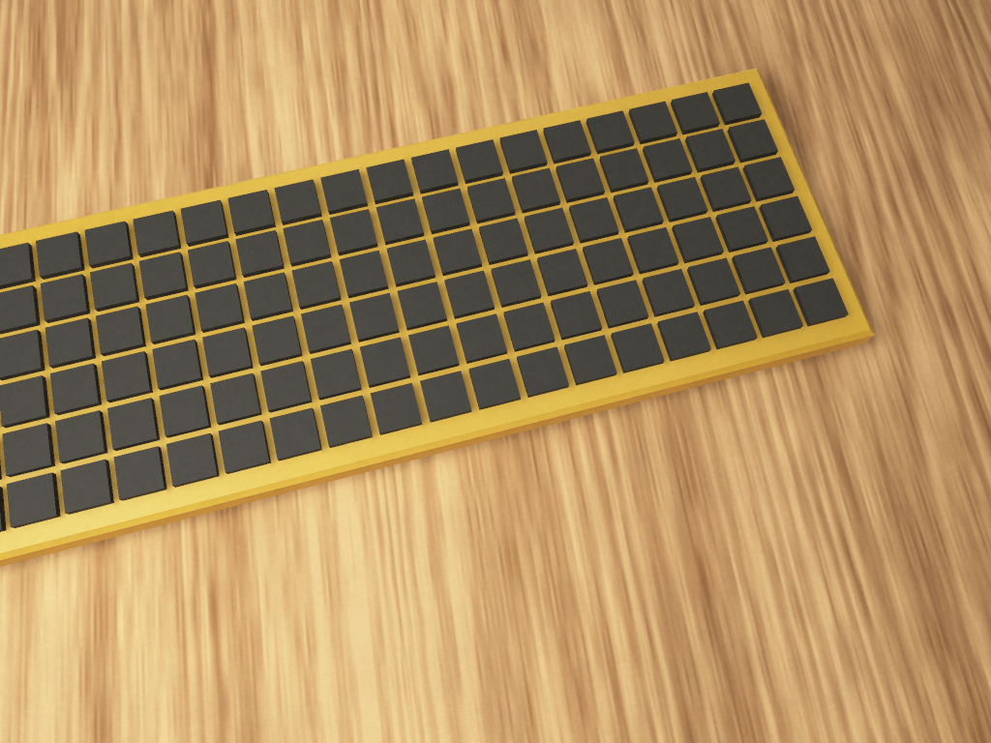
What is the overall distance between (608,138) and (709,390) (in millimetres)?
113

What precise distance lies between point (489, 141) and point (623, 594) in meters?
0.19

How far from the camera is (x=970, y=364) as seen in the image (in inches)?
13.09

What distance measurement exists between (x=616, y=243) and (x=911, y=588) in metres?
0.17

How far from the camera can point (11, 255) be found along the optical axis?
1.055 feet

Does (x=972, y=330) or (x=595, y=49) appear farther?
(x=595, y=49)

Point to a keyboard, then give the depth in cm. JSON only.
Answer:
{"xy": [403, 308], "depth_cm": 31.8}

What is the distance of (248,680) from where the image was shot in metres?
0.29

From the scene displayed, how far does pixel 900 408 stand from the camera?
0.33 m

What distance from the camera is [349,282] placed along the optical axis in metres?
0.32

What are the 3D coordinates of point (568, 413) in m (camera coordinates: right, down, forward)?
(0.028, 0.016, 0.311)

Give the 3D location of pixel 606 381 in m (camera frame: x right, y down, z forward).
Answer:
(0.042, 0.004, 0.313)

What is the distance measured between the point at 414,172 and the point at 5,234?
0.17m

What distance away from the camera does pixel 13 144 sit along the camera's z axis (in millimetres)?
357

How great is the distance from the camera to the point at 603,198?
0.33 m

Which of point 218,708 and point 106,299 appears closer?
point 218,708

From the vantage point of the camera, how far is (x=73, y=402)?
304 millimetres

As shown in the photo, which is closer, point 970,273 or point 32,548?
point 32,548
